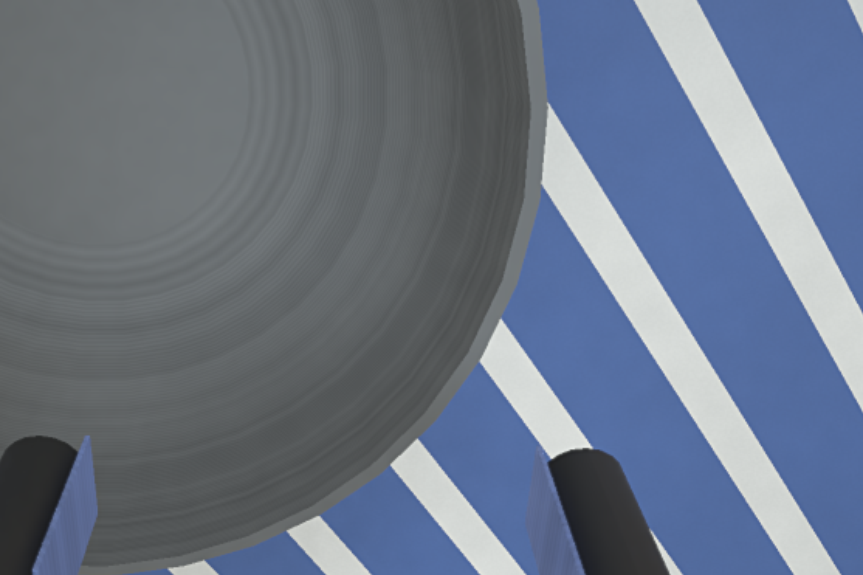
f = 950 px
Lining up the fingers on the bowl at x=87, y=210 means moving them 5.8 cm to the left and 0.5 cm up.
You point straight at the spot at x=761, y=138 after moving 10.8 cm to the right and 2.4 cm up.
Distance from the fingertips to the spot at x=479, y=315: 5.7 cm.
